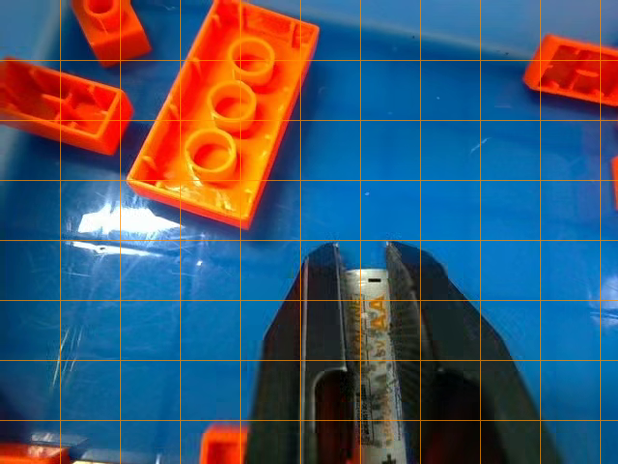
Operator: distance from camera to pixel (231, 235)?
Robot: Roughly 11.0 cm
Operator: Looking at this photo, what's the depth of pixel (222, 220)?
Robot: Roughly 10.6 cm
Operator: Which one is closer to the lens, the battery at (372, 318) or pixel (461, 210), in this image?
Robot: The battery at (372, 318)
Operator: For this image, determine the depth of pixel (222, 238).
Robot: Roughly 11.0 cm
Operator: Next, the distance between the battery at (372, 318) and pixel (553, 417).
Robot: Roughly 6.5 cm
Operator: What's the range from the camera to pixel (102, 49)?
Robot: Roughly 11.5 cm
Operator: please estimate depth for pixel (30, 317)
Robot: Roughly 10.0 cm
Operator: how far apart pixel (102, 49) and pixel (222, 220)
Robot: Roughly 6.6 cm
